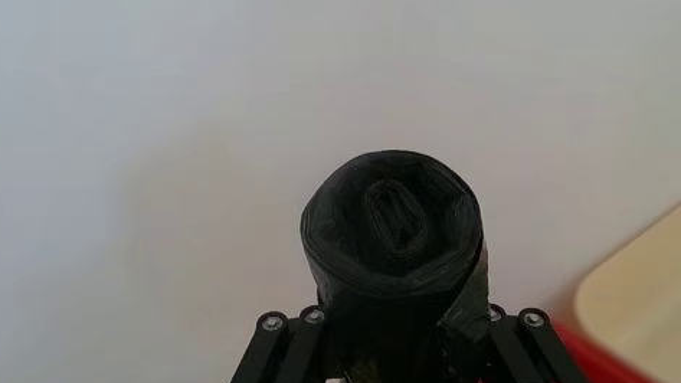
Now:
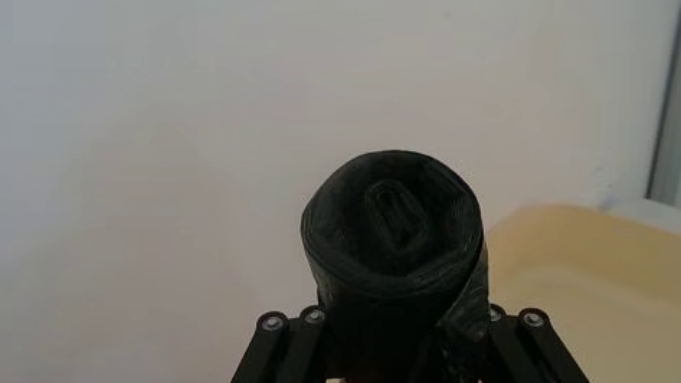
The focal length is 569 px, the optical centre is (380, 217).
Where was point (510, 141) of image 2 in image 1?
out of view
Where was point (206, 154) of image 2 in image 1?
[494, 70]
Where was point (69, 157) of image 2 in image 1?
[401, 75]
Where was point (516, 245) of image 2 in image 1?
out of view
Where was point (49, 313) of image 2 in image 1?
hidden
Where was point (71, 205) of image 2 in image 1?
[402, 114]
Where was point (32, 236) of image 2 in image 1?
[378, 139]
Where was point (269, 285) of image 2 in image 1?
[541, 189]
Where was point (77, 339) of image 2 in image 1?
hidden
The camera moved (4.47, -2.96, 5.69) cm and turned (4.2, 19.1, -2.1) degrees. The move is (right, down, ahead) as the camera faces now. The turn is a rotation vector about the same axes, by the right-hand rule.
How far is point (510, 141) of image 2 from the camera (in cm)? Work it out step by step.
Match in image 1: out of view, so can't triangulate
Depth ≈ 50.4 cm
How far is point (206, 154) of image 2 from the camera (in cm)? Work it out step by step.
Match in image 1: (494, 70)
Lens distortion: small
With the camera's turn undone = (494, 70) rotated by (-4.2, -19.1, 2.1) degrees = (306, 116)
Parallax in x = 306 - 206 = 100 px
Pixels from centre = 306 - 380 = -74 px
Depth = (focal length × move right - pixels from centre × move ahead) / parallax = (569 × 4.47 - (-74) × 5.69) / 100 = (2543.43 - (-421.06)) / 100 = 2964.49 / 100 = 29.6 cm
